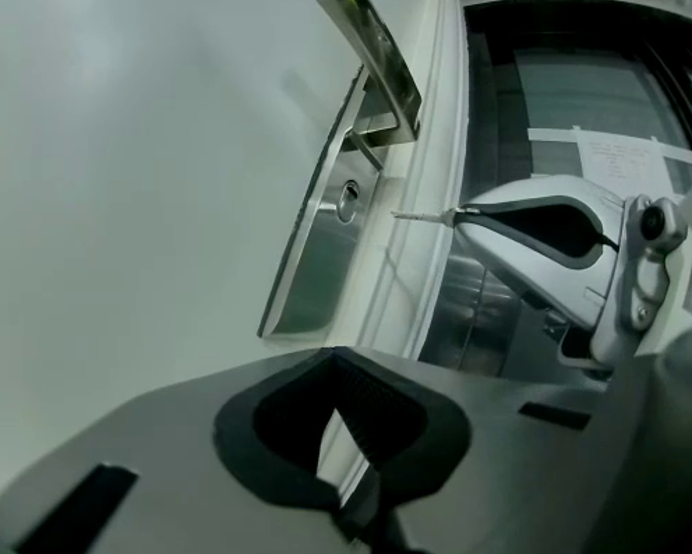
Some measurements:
[request] Which would the camera see as farther away: pixel x=148, y=166 or pixel x=261, y=127?
[reply] pixel x=261, y=127
[request] Which would the camera see as farther away: pixel x=182, y=341 or pixel x=491, y=122?
[reply] pixel x=491, y=122
[request] Which would the camera see as farther away: pixel x=177, y=323 or pixel x=327, y=263?
[reply] pixel x=327, y=263
[request] What's the length of the vector from pixel x=148, y=166 to pixel x=182, y=341 in centimetres?
[reply] ~10.2 cm
[request] Camera distance of pixel x=176, y=277 in centimetres?
[reply] ~9.9 cm
[request] Pixel x=491, y=122 and pixel x=177, y=323: distance in centimetres?
[reply] ~74.1 cm
[request] What distance separates pixel x=327, y=263 from pixel x=176, y=277 in centimetres?
[reply] ~11.0 cm
